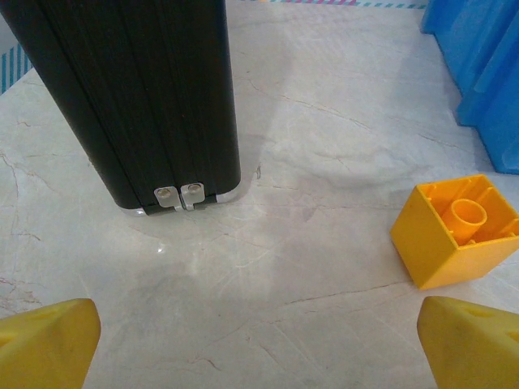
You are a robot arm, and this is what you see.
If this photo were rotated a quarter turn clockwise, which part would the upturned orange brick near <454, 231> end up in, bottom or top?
Bottom.

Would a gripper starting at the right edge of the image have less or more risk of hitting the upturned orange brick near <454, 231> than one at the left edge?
More.

